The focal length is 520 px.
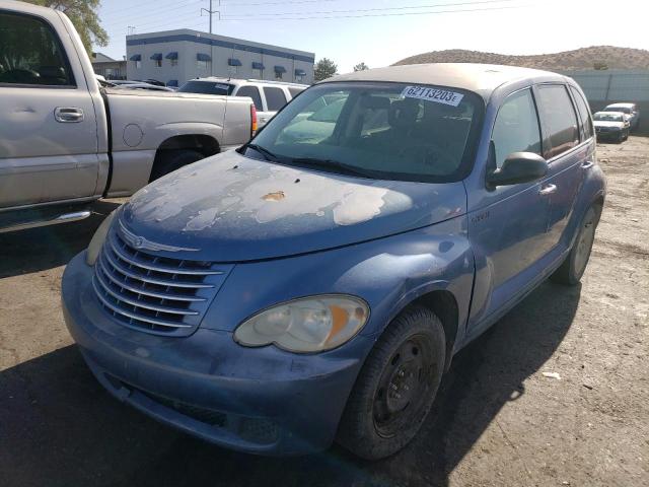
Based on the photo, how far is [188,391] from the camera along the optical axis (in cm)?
201

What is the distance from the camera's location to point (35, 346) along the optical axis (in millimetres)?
3268

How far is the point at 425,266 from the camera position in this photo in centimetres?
237

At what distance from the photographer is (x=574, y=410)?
3.05 metres

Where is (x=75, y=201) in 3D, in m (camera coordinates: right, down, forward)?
(-2.25, -0.38, 4.73)

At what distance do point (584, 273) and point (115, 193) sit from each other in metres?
4.82

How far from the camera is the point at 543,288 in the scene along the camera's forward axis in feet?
16.0

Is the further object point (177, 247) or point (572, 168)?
point (572, 168)

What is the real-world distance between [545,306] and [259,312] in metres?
3.25

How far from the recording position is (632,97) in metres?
40.5

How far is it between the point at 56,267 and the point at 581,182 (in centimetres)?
449

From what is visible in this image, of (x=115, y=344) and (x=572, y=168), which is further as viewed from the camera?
(x=572, y=168)

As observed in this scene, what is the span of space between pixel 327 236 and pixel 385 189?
1.88 ft

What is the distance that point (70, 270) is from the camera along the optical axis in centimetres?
283

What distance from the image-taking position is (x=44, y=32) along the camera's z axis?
4.57 meters

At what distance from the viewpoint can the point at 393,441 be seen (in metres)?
2.48

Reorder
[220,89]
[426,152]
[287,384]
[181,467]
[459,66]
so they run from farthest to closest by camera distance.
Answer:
[220,89] > [459,66] > [426,152] > [181,467] > [287,384]

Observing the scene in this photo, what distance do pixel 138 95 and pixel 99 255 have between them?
287 centimetres

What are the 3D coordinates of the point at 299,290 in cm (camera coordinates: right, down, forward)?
(-10, 19, 207)

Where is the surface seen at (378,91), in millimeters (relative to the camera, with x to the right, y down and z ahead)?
(363, -1015, 3510)

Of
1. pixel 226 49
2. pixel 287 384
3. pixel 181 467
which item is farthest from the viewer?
pixel 226 49

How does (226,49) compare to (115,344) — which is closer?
(115,344)

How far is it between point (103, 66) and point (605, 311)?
67471 mm
